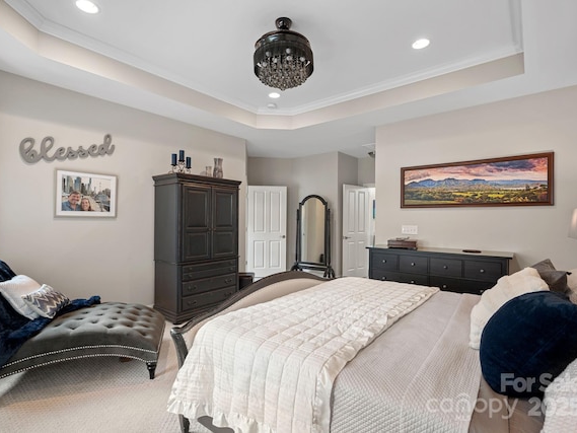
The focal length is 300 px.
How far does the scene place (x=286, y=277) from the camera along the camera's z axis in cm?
248

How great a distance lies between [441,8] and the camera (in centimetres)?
236

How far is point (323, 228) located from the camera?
248 inches

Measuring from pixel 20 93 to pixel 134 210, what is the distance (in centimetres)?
163

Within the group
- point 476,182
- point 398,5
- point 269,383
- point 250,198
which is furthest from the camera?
point 250,198

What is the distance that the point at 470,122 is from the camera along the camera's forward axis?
12.2 feet

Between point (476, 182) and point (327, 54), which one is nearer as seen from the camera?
point (327, 54)

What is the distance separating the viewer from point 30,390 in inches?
83.9

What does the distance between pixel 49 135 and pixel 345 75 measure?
130 inches

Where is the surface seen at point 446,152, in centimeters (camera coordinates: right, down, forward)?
(201, -81, 387)

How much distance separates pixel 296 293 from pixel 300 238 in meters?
4.22

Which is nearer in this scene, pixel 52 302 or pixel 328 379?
pixel 328 379

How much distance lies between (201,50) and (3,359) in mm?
2965

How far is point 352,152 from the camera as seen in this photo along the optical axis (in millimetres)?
6248

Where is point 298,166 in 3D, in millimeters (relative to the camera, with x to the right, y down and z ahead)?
(220, -1113, 6711)

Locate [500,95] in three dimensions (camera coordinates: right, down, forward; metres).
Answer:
(2.35, -1.34, 3.39)

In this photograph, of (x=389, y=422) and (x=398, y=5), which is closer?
(x=389, y=422)

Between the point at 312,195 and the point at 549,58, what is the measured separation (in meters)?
4.25

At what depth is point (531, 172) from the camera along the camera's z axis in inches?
132

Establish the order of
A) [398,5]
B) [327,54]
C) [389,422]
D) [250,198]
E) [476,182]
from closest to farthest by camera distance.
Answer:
[389,422], [398,5], [327,54], [476,182], [250,198]

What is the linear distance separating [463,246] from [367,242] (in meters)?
3.11

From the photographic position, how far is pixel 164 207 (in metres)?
3.85

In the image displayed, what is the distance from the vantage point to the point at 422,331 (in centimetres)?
155
